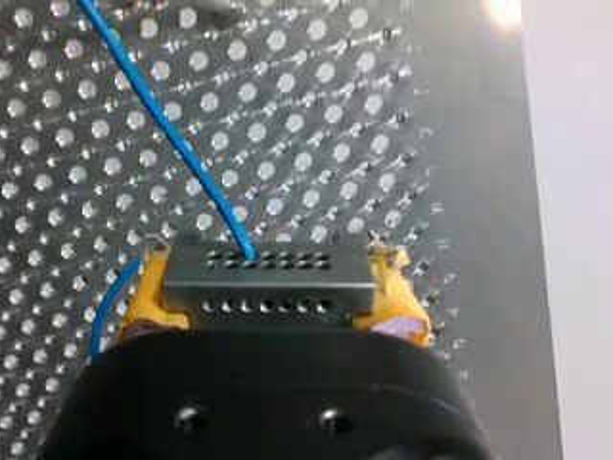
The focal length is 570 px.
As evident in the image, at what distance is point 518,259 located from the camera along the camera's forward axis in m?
0.316

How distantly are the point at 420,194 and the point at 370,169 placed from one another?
0.029 metres

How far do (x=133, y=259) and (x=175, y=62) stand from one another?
0.111 m

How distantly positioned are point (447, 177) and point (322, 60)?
0.087m

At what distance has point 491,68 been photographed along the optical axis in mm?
286

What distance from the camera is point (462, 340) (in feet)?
1.085

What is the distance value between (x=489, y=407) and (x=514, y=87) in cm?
18.1

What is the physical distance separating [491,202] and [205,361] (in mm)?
253

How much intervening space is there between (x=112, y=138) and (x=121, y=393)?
247 mm

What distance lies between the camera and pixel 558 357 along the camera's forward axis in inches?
13.51

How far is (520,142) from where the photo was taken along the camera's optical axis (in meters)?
0.297

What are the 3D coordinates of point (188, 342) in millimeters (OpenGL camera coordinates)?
(-18, -17, -84)

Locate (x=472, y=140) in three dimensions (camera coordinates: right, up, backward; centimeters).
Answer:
(8.3, 4.5, -29.7)

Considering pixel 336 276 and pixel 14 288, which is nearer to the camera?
pixel 336 276

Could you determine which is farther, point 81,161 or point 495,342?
point 495,342

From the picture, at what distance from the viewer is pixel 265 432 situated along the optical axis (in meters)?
0.070

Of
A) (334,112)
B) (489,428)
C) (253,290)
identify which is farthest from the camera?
(489,428)

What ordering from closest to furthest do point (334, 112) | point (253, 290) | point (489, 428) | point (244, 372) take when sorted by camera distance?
1. point (244, 372)
2. point (253, 290)
3. point (334, 112)
4. point (489, 428)

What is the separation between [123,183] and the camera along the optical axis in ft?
1.002

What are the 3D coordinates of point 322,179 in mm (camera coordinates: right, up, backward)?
(9, 27, -304)

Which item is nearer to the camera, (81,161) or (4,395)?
(81,161)

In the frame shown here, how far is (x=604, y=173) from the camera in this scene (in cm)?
31.2

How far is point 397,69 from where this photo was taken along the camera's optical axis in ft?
0.940
